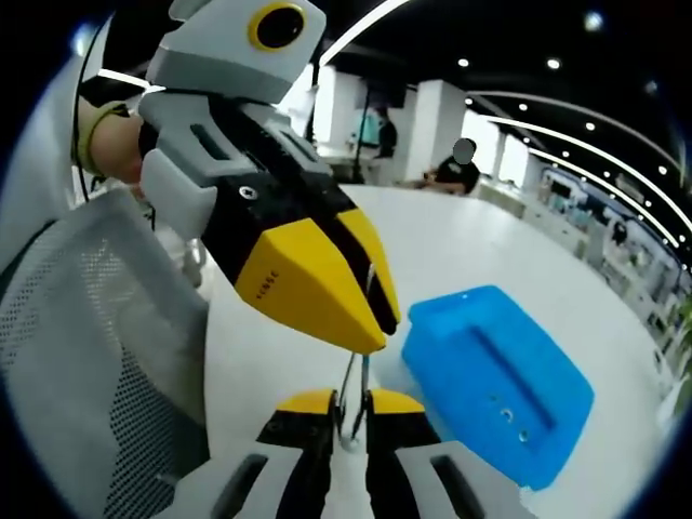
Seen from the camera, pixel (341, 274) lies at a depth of 6 centimeters.
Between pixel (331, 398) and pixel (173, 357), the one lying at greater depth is pixel (173, 357).
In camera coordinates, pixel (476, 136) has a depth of 377 centimeters.
